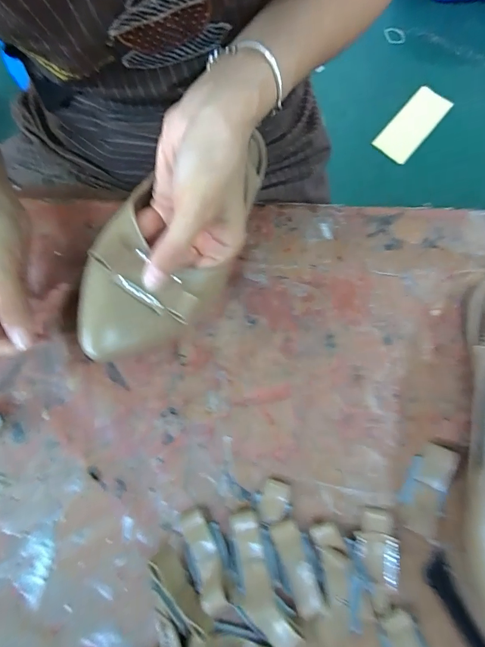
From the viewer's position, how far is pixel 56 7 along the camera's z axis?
0.624 ft

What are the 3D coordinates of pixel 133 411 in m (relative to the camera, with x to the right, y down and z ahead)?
(-0.091, 0.073, 0.300)

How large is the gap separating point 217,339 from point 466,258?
0.767ft

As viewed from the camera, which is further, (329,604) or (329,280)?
(329,280)

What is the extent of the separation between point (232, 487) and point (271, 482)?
0.031 metres

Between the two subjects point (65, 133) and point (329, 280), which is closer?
point (329, 280)

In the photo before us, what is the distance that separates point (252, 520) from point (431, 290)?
243 millimetres

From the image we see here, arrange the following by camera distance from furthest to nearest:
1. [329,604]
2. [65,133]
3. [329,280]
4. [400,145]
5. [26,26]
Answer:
[400,145] > [65,133] > [329,280] > [329,604] > [26,26]

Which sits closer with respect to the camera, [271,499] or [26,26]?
[26,26]

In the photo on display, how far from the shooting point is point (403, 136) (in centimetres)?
114.1

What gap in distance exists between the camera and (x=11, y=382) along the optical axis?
0.306m

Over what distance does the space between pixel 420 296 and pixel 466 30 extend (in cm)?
147.9

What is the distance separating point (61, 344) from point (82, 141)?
0.224 meters

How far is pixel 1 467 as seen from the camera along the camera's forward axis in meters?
0.292

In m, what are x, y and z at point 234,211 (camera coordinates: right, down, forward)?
(-0.005, -0.072, 0.230)

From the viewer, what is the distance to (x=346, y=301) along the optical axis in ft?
1.038

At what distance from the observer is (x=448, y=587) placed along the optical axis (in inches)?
10.54

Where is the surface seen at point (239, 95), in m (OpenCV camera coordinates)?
(-0.002, -0.132, 0.208)

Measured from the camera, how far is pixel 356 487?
11.12 inches

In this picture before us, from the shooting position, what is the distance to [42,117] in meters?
0.407

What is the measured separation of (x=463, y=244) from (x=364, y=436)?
195 mm

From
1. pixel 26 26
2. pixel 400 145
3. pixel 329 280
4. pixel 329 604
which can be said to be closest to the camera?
pixel 26 26

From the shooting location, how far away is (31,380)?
30.7 centimetres
